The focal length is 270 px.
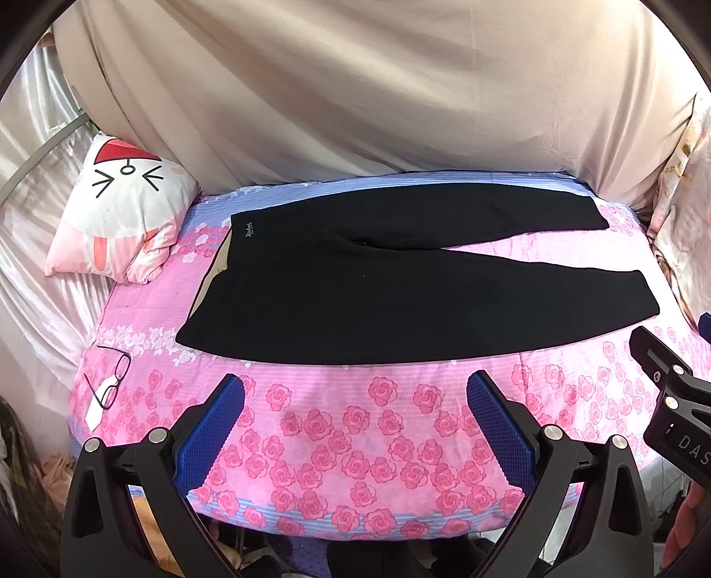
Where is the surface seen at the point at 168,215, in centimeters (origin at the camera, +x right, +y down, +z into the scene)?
(-44.9, -19.7, 52.3)

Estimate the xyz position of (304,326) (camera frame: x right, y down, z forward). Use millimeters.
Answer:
(-76, 39, 391)

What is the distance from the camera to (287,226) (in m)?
0.511

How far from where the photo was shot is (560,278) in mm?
382

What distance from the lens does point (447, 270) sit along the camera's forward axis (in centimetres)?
41.8

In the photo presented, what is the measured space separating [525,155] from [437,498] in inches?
24.07

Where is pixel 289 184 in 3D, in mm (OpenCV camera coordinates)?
(-172, -288, 641)

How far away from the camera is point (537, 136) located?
373 millimetres

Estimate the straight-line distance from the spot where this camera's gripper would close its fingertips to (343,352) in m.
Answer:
0.237

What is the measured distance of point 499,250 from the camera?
441 mm

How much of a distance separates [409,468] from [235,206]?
669 millimetres

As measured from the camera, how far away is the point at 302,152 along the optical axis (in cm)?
52.3

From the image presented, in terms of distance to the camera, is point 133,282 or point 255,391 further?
point 133,282

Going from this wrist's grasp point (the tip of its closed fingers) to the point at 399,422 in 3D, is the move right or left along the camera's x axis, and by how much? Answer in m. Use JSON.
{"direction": "right", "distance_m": 0.051}

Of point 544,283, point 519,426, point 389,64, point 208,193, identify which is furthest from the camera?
point 208,193

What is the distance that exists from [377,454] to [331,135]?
54.0 cm

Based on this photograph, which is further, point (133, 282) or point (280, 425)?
point (133, 282)

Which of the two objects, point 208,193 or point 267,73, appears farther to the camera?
point 208,193

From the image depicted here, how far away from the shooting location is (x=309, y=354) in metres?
0.368

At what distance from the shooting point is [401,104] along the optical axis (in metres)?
0.368

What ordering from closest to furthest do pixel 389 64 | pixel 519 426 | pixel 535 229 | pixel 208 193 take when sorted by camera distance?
pixel 519 426 → pixel 389 64 → pixel 535 229 → pixel 208 193

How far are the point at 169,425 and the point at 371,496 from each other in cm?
31.5

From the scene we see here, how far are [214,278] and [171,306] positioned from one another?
11.9 cm

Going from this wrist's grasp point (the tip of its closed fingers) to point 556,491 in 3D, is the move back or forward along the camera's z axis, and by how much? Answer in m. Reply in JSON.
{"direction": "back", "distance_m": 0.089}

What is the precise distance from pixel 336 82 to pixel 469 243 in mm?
355

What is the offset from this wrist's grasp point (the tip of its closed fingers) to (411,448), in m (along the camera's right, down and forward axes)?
(0.064, 0.141, 0.156)

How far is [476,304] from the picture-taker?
1.241 feet
